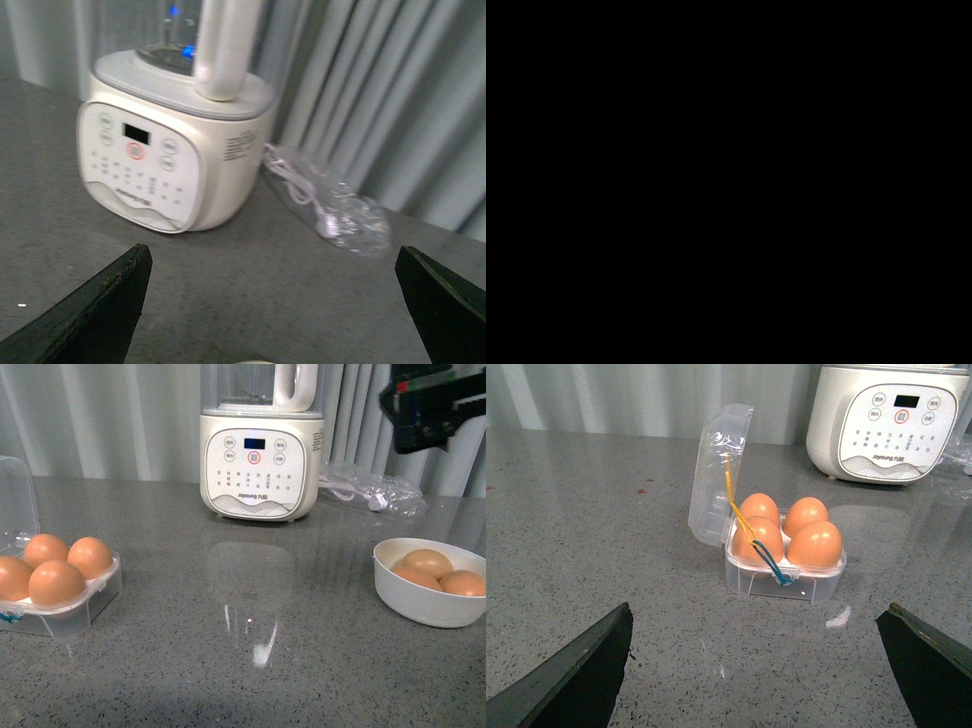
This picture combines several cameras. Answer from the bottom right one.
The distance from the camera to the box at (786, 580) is 23.0 cm.
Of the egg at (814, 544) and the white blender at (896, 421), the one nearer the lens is the egg.
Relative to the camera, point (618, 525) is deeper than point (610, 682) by 26.0 cm.
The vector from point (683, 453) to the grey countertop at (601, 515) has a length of 30.4 cm.
